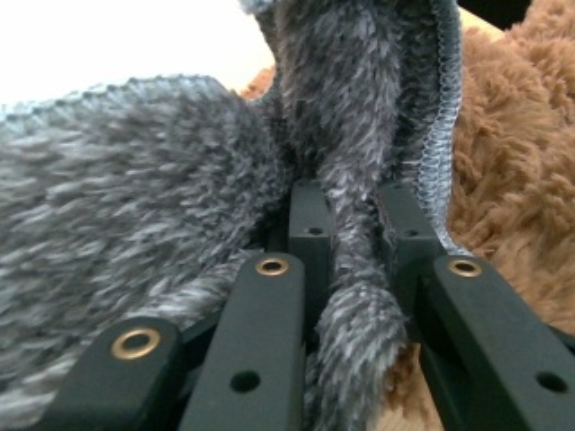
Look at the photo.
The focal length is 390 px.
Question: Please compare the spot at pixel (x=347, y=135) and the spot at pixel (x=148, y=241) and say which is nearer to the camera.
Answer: The spot at pixel (x=148, y=241) is closer to the camera.

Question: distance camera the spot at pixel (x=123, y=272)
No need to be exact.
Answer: Maybe 0.09 metres.

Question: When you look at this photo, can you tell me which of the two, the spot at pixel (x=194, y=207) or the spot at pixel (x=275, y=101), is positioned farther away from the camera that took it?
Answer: Looks like the spot at pixel (x=275, y=101).

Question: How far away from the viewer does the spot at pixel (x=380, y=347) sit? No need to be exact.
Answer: The camera is 0.07 metres from the spot at pixel (x=380, y=347).

